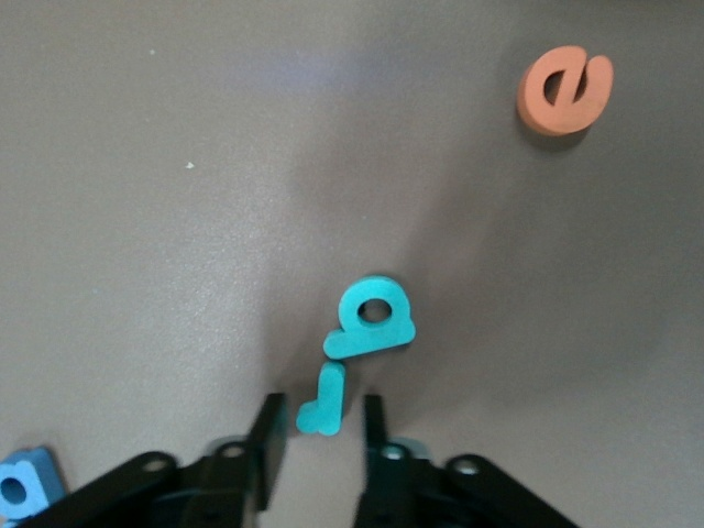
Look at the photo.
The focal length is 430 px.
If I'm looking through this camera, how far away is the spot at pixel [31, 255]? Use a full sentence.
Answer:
The distance between the lens and the spot at pixel [31, 255] is 15.6 centimeters.
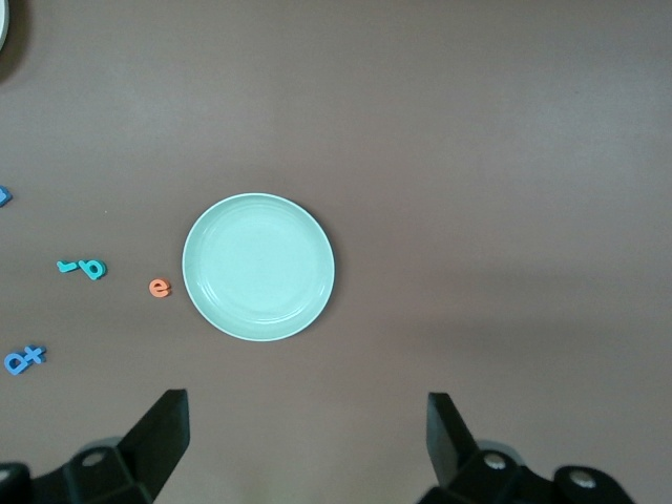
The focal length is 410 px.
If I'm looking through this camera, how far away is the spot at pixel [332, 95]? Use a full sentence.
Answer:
The distance between the lens and the spot at pixel [332, 95] is 50.4 centimeters.
